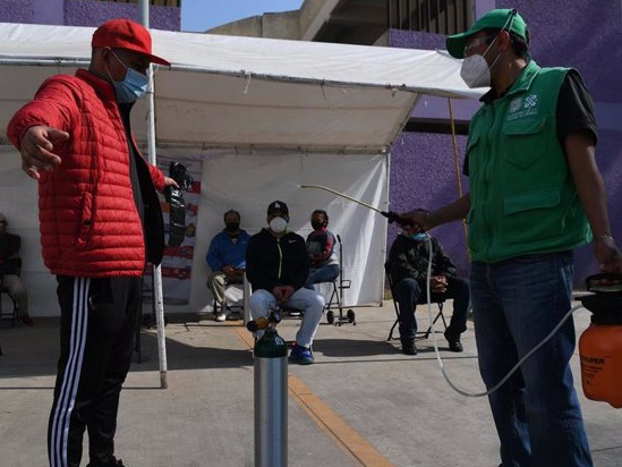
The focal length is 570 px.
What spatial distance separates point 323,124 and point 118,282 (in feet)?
19.0

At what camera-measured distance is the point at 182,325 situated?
23.6 ft

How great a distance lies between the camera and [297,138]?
8131mm

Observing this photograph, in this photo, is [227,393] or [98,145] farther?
[227,393]

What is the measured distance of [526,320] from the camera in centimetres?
210

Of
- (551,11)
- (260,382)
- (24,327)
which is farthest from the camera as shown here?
(551,11)

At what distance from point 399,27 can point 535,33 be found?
2964mm

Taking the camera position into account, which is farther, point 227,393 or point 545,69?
point 227,393

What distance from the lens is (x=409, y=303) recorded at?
5526mm

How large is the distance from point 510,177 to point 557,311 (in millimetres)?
513

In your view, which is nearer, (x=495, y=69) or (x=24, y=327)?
(x=495, y=69)

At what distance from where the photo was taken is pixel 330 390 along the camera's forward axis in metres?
4.24

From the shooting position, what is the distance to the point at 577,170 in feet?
6.54

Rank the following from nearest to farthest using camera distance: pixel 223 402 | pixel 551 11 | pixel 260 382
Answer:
pixel 260 382 < pixel 223 402 < pixel 551 11

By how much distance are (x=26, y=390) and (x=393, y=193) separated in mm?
7145

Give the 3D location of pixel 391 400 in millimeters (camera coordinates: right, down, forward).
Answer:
(561, 1169, 4013)

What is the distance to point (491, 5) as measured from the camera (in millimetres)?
10852

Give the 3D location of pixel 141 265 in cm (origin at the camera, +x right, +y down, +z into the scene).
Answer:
(-76, 14, 251)

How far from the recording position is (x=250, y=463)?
9.60 ft

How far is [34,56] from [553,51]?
989 centimetres

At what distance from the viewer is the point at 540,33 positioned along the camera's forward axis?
36.2 ft

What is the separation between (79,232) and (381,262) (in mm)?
6750

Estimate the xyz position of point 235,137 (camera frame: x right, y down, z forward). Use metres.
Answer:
(-1.07, -1.34, 7.96)
